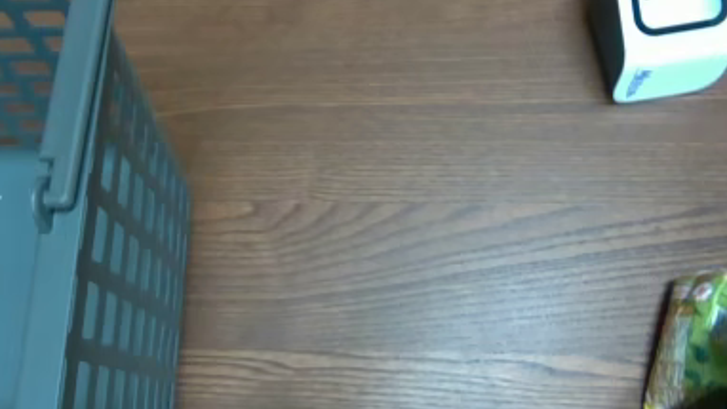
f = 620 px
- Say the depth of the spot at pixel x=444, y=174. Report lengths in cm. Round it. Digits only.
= 52
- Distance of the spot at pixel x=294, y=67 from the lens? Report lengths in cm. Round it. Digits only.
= 56
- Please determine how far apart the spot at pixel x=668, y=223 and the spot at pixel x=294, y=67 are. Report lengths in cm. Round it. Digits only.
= 34
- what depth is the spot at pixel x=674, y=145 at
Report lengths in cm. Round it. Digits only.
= 52
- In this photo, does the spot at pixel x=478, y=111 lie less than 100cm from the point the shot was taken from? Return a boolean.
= True
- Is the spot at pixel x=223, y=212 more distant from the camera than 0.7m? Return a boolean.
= False
